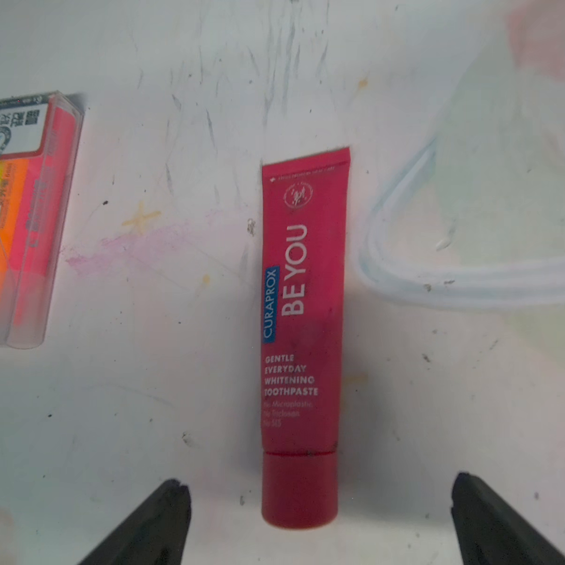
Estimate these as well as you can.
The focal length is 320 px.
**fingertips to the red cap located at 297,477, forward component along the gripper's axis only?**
1.4 centimeters

